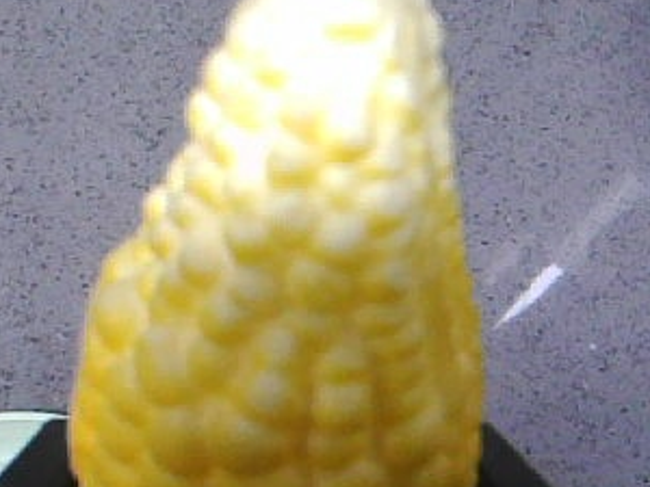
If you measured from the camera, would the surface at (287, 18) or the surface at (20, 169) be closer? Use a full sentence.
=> Between the surface at (20, 169) and the surface at (287, 18), the nearer to the camera turns out to be the surface at (287, 18).
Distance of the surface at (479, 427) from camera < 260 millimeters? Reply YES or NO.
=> YES.
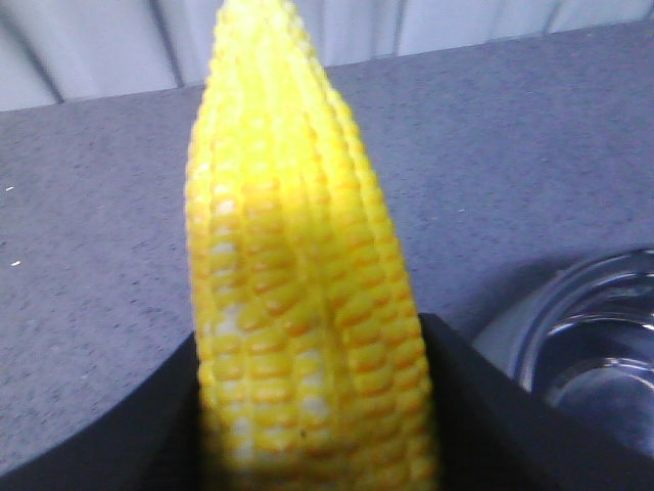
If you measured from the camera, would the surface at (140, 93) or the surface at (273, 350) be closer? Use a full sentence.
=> Between the surface at (273, 350) and the surface at (140, 93), the nearer to the camera turns out to be the surface at (273, 350).
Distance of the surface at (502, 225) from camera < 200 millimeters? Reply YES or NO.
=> NO.
